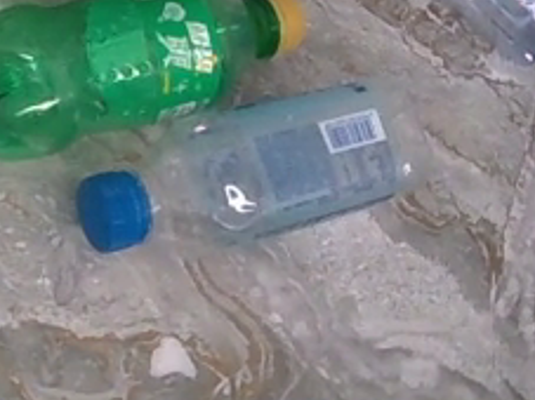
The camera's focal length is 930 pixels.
[request] If your backpack had only a little room left, which would be harder to squeeze in: the green bottle at pixel (133, 55) or the blue cap at pixel (111, 201)?
[reply] the green bottle
[request] Would the blue cap at pixel (111, 201) take up less room on the table than the green bottle at pixel (133, 55)?
[reply] yes
[request] If the green bottle at pixel (133, 55) should be pushed toward the blue-capped bottle at pixel (248, 172), do the fingers go on its left or right side in the camera image?
[reply] left
[request] A list of the two items meant to run from left to right was accidentally written right to left. Which item heads that mistaken list, the blue-capped bottle at pixel (248, 172) or the green bottle at pixel (133, 55)?
[reply] the blue-capped bottle
